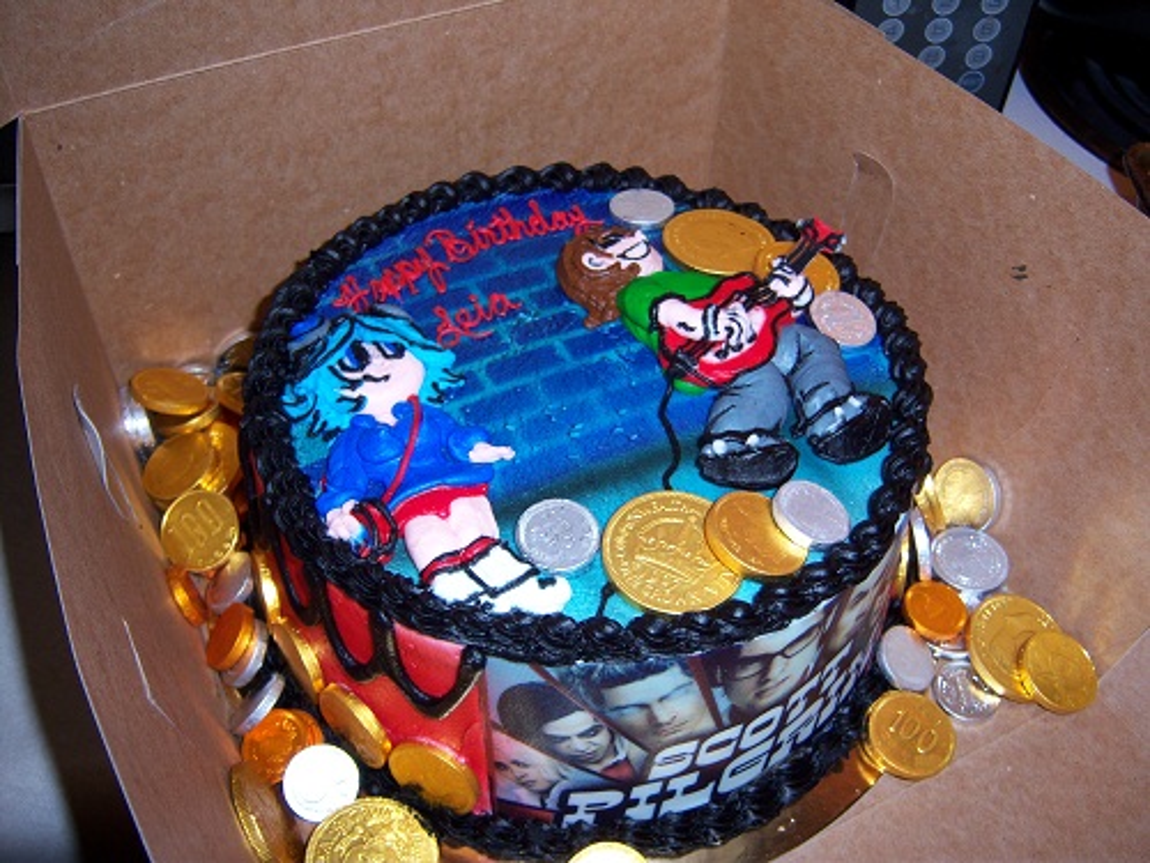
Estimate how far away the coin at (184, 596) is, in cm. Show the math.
Edges: (169, 566), (201, 627)
Real size ≈ 2.3 cm
Size in pixels = sqrt((201 - 169)^2 + (627 - 566)^2) = 69 px
Focal length ≈ 1190 px
Depth = focal length * real size / size in pixels = 1190 * 2.3 / 69 = 39.7 cm
